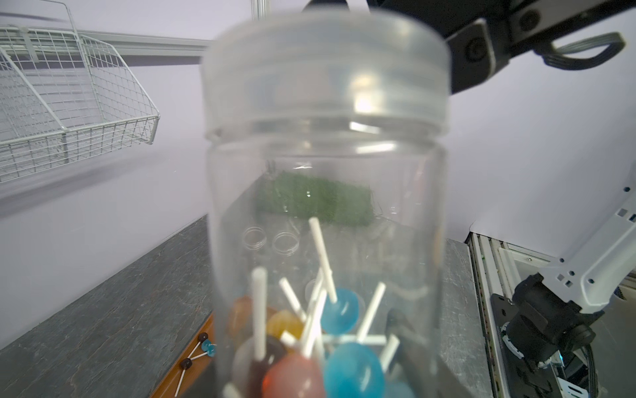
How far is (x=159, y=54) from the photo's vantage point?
1.426 feet

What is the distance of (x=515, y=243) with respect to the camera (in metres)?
0.65

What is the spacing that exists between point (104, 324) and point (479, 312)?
712 mm

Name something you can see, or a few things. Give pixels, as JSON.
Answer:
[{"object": "lid", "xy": [326, 69]}, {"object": "clear jar", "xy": [326, 206]}]

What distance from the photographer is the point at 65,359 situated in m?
0.34

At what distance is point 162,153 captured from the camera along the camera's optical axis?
519 mm

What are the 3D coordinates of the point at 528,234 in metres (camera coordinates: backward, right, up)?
(-0.625, 0.582, -0.101)

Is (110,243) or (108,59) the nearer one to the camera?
(108,59)

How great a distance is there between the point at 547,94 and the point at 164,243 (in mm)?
937

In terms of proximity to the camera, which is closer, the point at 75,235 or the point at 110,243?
the point at 75,235

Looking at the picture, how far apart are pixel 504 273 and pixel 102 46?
921mm

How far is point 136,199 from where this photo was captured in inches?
19.44

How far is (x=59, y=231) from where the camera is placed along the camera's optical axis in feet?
1.30

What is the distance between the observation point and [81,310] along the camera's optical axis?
1.296ft

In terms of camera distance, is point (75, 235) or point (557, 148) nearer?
point (75, 235)

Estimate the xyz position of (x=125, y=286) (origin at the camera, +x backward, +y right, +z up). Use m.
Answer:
(-0.440, -0.385, -0.166)

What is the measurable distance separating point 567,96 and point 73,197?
3.295ft

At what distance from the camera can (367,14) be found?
10.5 centimetres
